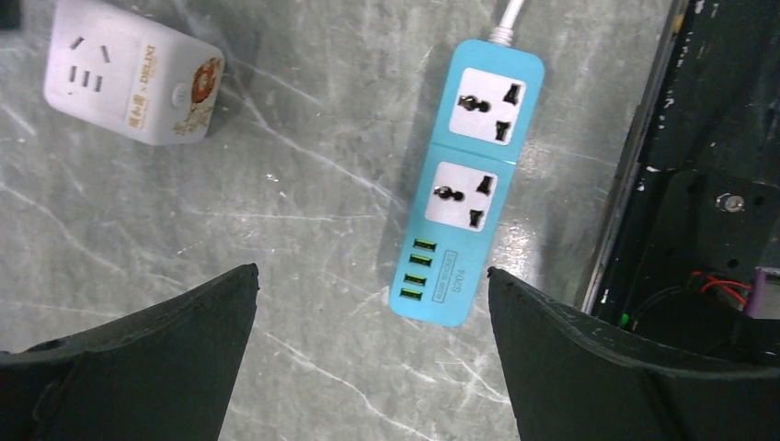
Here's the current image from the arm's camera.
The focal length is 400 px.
Left/right direction to push the small white charger near column 133, row 75 to the pale blue power strip near column 445, row 250: right.
In this shot, the vertical image direction of the pale blue power strip near column 445, row 250 with respect to the small white charger near column 133, row 75 is down.
